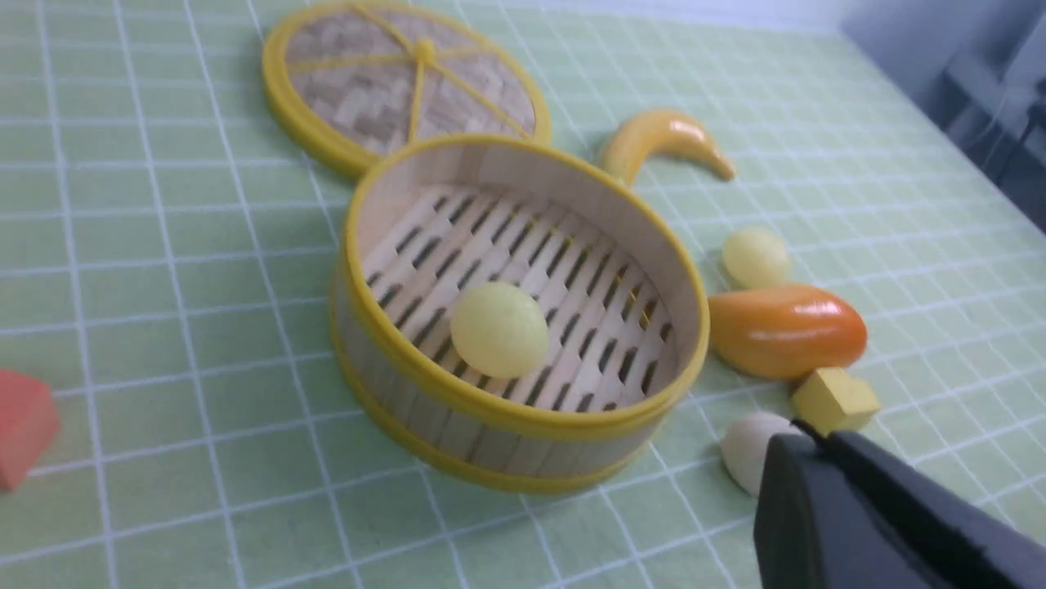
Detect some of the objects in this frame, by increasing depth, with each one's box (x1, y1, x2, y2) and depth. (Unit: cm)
1. red block: [0, 370, 60, 490], 31.1 cm
2. pale green ball: [449, 282, 549, 379], 39.2 cm
3. round bamboo steamer basket: [331, 135, 709, 493], 48.1 cm
4. yellow cube: [791, 367, 881, 436], 49.1 cm
5. round bamboo steamer lid: [263, 2, 550, 178], 53.3 cm
6. yellow banana: [599, 109, 735, 185], 64.6 cm

